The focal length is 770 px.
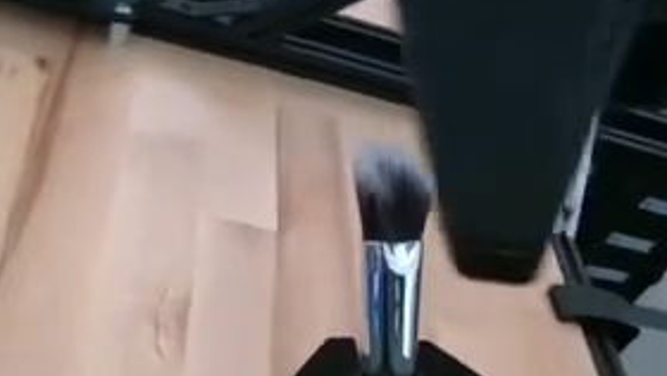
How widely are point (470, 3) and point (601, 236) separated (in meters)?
0.632

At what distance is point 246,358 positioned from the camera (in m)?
0.367

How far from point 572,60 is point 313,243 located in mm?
360

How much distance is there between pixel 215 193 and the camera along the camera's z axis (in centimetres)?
44.8

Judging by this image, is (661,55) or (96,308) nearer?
(661,55)

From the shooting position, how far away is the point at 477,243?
3.75 inches

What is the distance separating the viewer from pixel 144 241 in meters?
0.401

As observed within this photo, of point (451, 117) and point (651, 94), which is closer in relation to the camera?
point (451, 117)

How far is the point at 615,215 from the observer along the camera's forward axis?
0.668 meters

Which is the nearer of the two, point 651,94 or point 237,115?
point 651,94

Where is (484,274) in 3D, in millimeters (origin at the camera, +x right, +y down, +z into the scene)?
(21, 12, 105)

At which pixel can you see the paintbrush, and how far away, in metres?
(382, 289), 0.092 metres

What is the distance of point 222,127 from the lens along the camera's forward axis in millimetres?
497

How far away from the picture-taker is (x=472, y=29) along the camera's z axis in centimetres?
9.4

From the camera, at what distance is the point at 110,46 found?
51.7 cm

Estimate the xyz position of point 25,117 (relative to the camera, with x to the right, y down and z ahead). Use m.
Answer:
(-0.176, -0.040, 0.437)

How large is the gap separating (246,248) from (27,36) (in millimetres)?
209

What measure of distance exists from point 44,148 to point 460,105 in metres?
0.374
